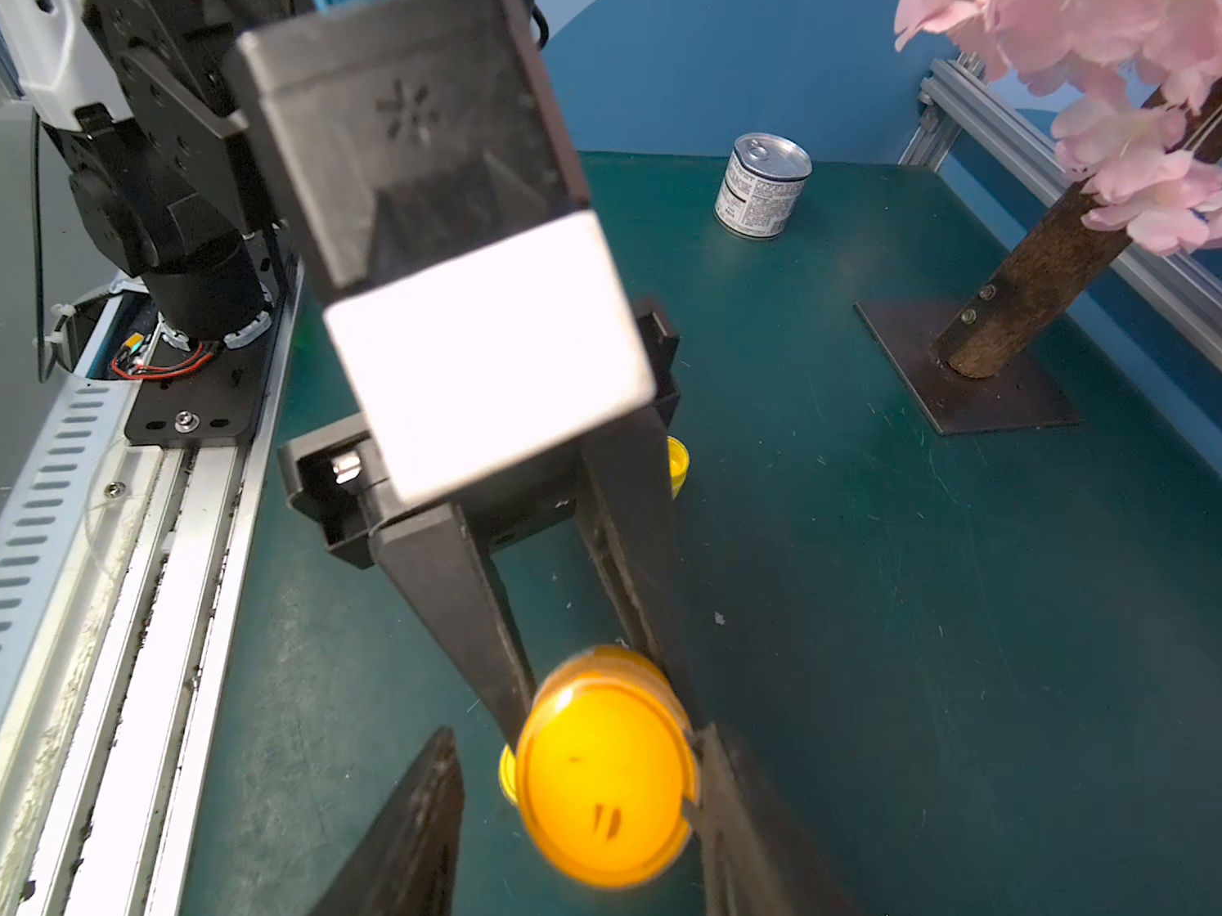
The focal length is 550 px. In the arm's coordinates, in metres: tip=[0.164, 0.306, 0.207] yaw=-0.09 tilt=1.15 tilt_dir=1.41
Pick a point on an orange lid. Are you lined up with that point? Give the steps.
Orange lid: at (604, 798)
Going straight down, the gripper lands at: (567, 774)
Gap right in the image ≈ 0.006 m
Gap up in the image ≈ -0.003 m
Image right, in the arm's axes = (cos(yaw), sin(yaw)) = (cos(-0.09), sin(-0.09)) = (0.996, -0.090)
Image up, in the arm's axes = (-sin(yaw), cos(yaw)) = (0.090, 0.996)
Move = gap right * image right + gap up * image up = 0.006 * (0.996, -0.090) + (-0.003) * (0.090, 0.996) = (0.006, -0.004) m
New position = tip + move = (0.164, 0.306) + (0.006, -0.004) = (0.170, 0.302) m
Distance to move = sqrt(0.006^2 + (-0.004)^2) = 0.007 m
Lined up (within 0.02 m)? 0.007 < 0.02, so yes
